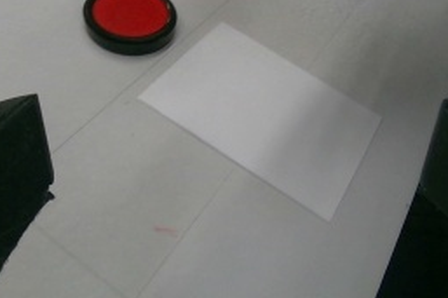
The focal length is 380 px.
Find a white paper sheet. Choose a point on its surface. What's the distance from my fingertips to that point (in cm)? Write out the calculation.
Where the fingertips would meet: pixel (227, 128), depth ≈ 10.8 cm
White paper sheet: pixel (291, 129), depth ≈ 26.6 cm
Forward = object depth − fingertip depth = 26.6 − 10.8 = 15.8 cm
Right of the fingertips ≈ 5.2 cm
Down from the fingertips ≈ -0.6 cm
Straight-line distance = √(forward² + right² + down²) = √(15.8² + 5.2² + (-0.6)²) = 16.6 cm
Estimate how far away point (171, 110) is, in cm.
25.7
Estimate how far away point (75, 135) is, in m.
0.23
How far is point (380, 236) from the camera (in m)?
0.23
